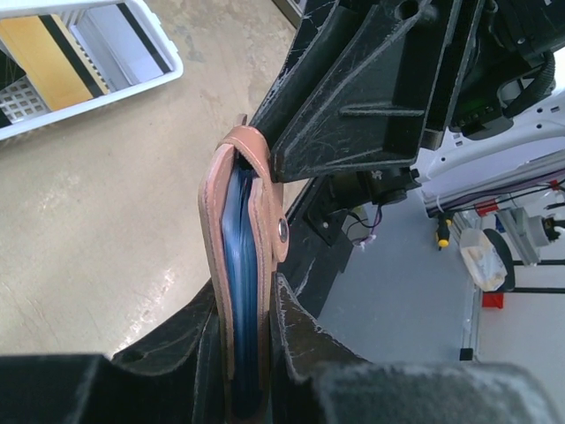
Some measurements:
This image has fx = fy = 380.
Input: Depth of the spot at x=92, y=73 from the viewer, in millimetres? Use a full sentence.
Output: From the viewpoint of this photo, the spot at x=92, y=73 is 360 millimetres away.
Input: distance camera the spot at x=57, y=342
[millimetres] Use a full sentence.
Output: In camera coordinates, the spot at x=57, y=342 has a depth of 305 millimetres.
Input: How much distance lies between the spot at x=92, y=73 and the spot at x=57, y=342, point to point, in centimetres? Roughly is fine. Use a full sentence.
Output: In the real scene, the spot at x=92, y=73 and the spot at x=57, y=342 are separated by 25 centimetres, point to point.
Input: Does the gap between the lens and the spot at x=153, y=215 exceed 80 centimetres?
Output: No.
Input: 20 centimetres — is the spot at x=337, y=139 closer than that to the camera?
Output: Yes.
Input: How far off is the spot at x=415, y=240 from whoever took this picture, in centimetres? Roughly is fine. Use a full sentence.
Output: From the lens, the spot at x=415, y=240 is about 81 centimetres away.
